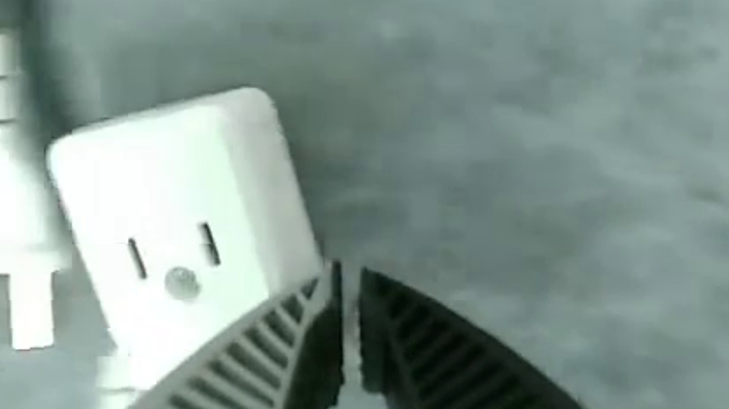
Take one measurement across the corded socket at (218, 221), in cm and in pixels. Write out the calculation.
Real span: about 3.5 cm
Edges: (87, 267), (299, 194)
Span in pixels = sqrt((299 - 87)^2 + (267 - 194)^2) = 224 px
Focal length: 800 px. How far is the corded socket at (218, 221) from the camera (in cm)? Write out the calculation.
Distance = focal length * real span / span in pixels = 800 * 3.5 / 224 = 12.5 cm
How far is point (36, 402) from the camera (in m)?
0.133
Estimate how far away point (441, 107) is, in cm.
12.2
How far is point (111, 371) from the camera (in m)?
0.132
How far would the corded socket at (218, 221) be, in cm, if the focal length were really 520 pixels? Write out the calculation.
Distance = focal length * real span / span in pixels = 520 * 3.5 / 224 = 8.1 cm
